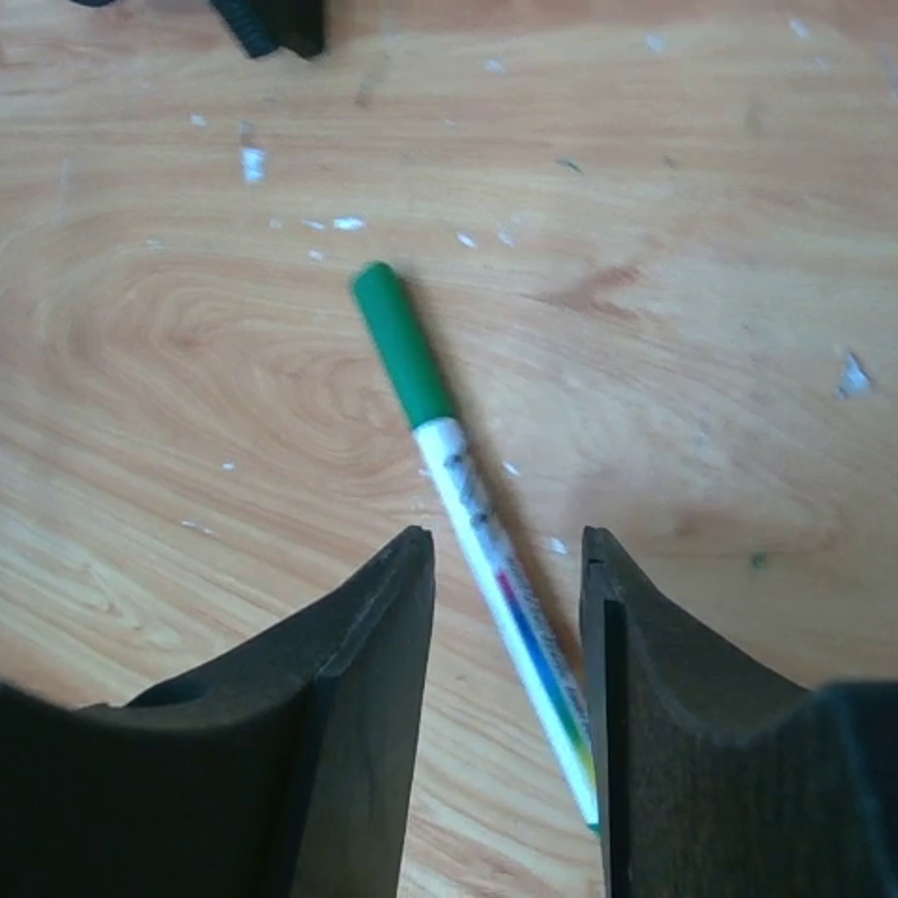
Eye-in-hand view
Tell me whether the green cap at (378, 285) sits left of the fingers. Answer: Yes
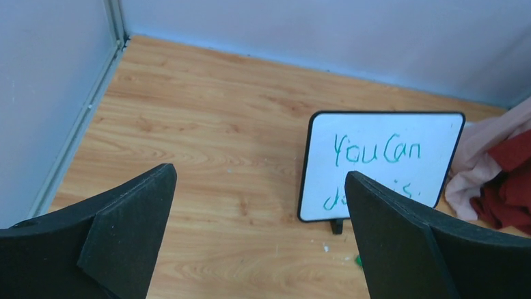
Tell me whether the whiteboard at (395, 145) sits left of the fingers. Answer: No
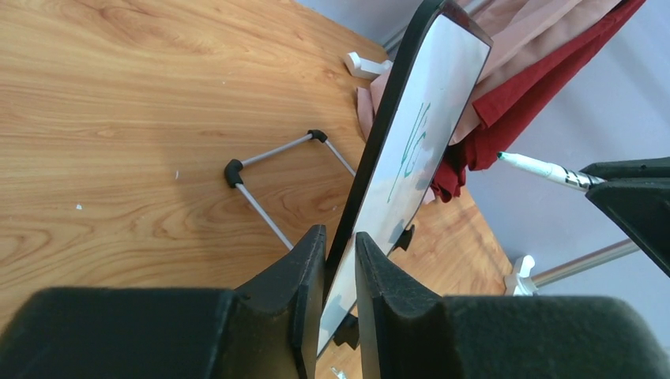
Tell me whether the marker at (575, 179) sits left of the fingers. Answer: No
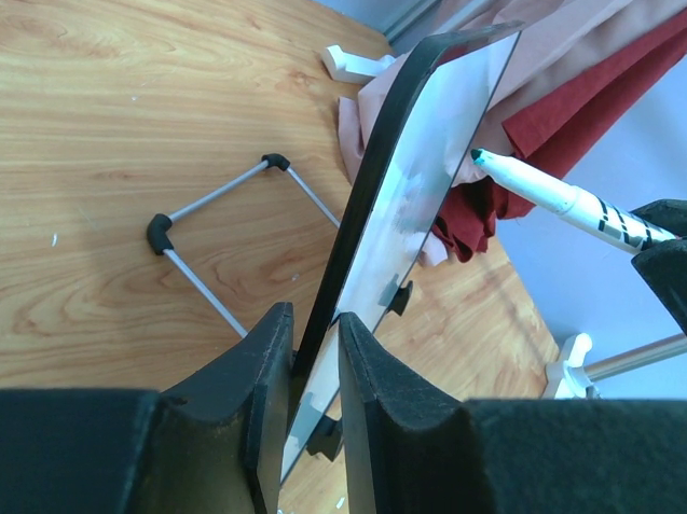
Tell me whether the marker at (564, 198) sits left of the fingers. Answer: No
